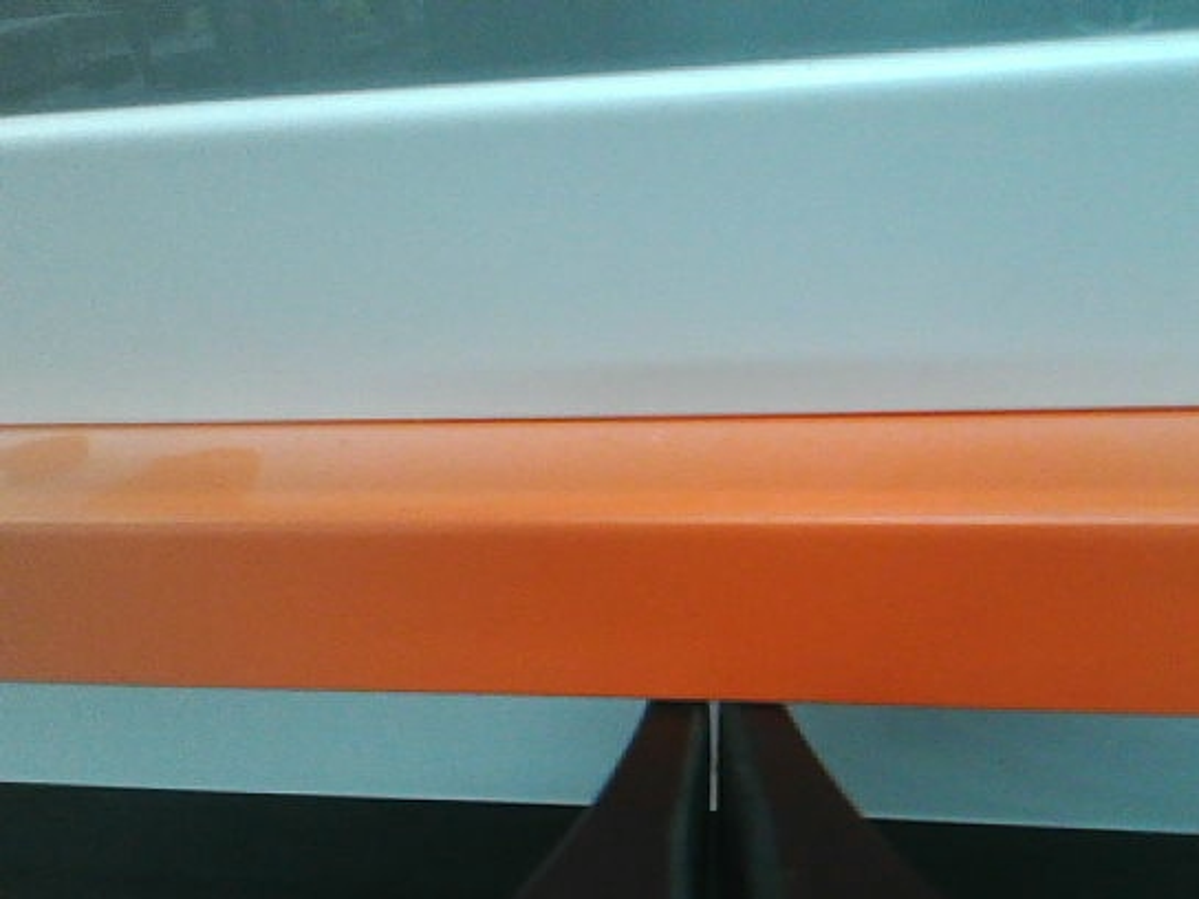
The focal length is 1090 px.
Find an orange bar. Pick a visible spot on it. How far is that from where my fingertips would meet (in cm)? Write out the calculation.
Where the fingertips would meet: at (709, 762), depth ≈ 12.0 cm
Orange bar: at (706, 554), depth ≈ 10.8 cm
Forward = object depth − fingertip depth = 10.8 − 12.0 = -1.2 cm
Right of the fingertips ≈ 0.0 cm
Down from the fingertips ≈ -2.4 cm
Total distance = √(forward² + right² + down²) = √((-1.2)² + 0.0² + (-2.4)²) = 2.7 cm
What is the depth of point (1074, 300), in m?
0.109
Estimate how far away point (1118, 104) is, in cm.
9.9
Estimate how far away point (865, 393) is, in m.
0.121
